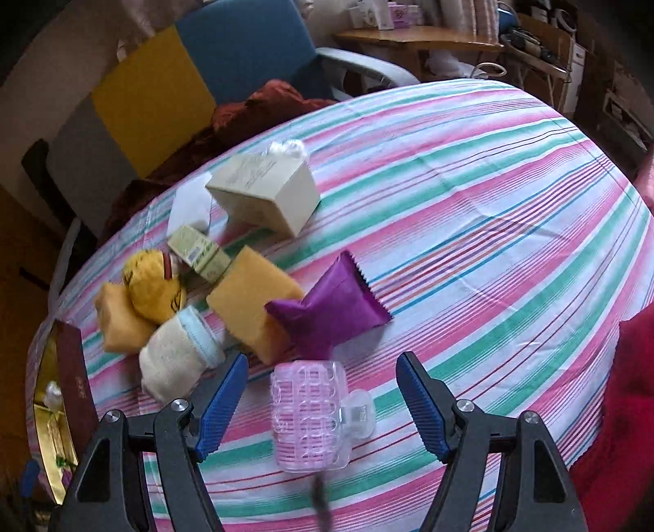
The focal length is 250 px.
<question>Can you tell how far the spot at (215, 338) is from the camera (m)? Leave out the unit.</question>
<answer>0.193</answer>
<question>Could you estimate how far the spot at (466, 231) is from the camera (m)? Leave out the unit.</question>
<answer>0.182</answer>
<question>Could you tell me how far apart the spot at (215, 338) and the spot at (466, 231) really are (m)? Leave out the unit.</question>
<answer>0.228</answer>
